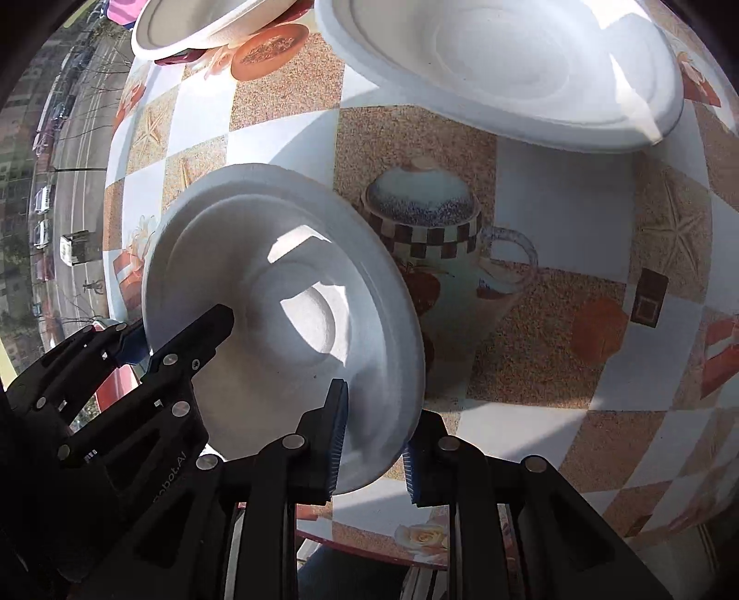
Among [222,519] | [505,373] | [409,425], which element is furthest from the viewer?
[505,373]

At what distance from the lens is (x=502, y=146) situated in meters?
0.091

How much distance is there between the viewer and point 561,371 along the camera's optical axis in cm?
10.6

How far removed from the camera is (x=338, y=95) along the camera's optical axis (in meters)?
0.102

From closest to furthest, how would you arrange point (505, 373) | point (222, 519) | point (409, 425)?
point (222, 519) → point (409, 425) → point (505, 373)

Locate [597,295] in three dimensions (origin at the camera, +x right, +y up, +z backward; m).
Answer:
(0.097, 0.008, -0.094)

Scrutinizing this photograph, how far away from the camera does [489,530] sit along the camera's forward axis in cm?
4.3

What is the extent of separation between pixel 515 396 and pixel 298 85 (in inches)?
7.22

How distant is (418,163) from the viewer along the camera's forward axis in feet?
0.338

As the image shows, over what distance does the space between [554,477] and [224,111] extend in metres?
0.218

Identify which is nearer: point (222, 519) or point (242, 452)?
point (222, 519)

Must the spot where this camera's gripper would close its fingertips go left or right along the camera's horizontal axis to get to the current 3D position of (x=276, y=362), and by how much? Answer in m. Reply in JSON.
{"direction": "left", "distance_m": 0.048}

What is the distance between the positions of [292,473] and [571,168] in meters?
0.145

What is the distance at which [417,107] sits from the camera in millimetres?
96

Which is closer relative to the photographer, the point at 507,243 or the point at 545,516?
the point at 545,516

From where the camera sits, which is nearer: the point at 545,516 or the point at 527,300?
the point at 545,516

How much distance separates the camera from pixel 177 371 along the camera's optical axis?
3.49 inches

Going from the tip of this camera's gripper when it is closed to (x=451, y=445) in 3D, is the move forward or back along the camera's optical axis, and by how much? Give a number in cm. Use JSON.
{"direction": "back", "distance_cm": 5.7}

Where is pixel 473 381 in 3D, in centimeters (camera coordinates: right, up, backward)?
(4.6, -3.1, -11.9)

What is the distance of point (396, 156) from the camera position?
104 millimetres

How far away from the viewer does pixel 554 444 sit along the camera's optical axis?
0.375ft

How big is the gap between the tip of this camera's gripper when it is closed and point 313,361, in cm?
3.1

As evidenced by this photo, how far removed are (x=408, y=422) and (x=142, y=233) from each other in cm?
21.9

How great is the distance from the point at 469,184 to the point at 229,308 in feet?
0.402

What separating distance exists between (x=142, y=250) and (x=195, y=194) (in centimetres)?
13.1

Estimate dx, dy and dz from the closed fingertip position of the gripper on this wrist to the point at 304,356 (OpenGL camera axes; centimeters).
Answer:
(-3.3, 1.6, -0.3)

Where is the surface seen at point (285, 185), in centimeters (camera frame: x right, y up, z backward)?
(-2.6, 3.8, -7.7)
